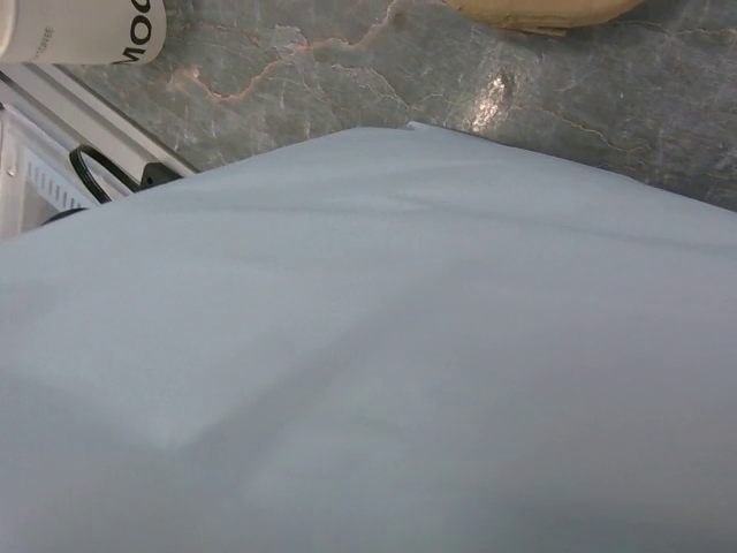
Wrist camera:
<question>Roughly how far is the spot at pixel [446, 73] from the spot at pixel [457, 43] in the actual scene (centimetres)? Use a full sentence.</question>
<answer>The real-world distance between the spot at pixel [446, 73] and the spot at pixel [457, 43] is approximately 1.6 centimetres.</answer>
<question>The spot at pixel [669, 83] closer than 37 centimetres to the lens? True or false?</question>
<answer>true</answer>
<question>Along the viewing direction, how far away is the spot at pixel [655, 76] (centimetres)? Use a full sentence.</question>
<answer>The spot at pixel [655, 76] appears at a camera distance of 21.2 centimetres.</answer>
<question>What's the camera's distance to the spot at pixel [457, 43] (centimetres)? Use a full sentence.</question>
<answer>The distance between the lens and the spot at pixel [457, 43] is 24.6 centimetres.</answer>
<question>Which is nearest the camera out of the spot at pixel [156, 95] and the spot at pixel [446, 73]? Use a full sentence.</question>
<answer>Looking at the spot at pixel [156, 95] and the spot at pixel [446, 73], what sits nearer the lens is the spot at pixel [446, 73].</answer>
<question>Could you tell me how far apart the spot at pixel [252, 149] and the spot at pixel [655, 76] really are (centimetres)? Use a full sentence.</question>
<answer>The distance from the spot at pixel [252, 149] to the spot at pixel [655, 76] is 24.7 centimetres.</answer>
<question>For this image, is the spot at pixel [252, 149] less than 10 centimetres away from the camera? True or false?</question>
<answer>false</answer>
<question>depth of the spot at pixel [584, 75]
Report lengths in centimetres. Use a full sentence.</question>
<answer>Looking through the camera, the spot at pixel [584, 75] is about 22.4 centimetres away.</answer>
